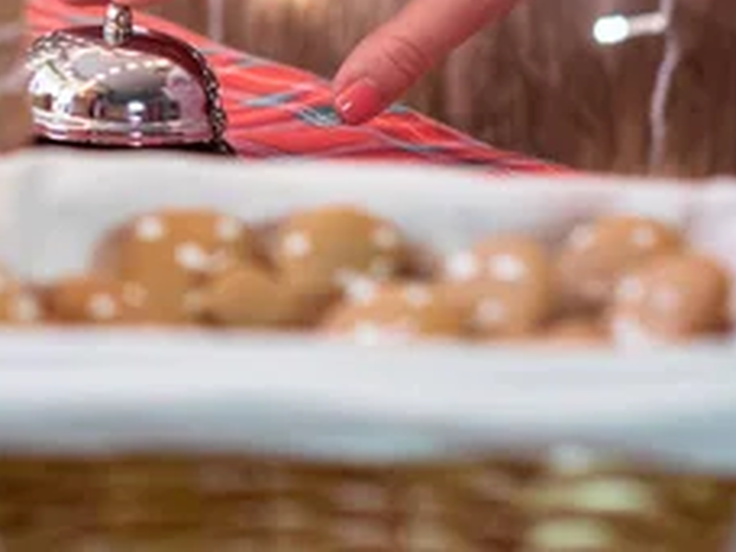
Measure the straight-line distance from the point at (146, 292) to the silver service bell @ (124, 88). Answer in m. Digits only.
0.43

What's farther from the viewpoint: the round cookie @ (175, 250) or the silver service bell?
silver service bell

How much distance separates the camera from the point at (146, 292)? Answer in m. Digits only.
0.93

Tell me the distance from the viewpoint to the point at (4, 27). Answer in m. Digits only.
1.02

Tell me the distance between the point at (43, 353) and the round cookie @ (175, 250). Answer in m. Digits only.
0.12

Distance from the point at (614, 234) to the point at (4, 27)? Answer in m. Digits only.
0.19

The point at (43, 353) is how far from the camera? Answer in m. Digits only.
0.83

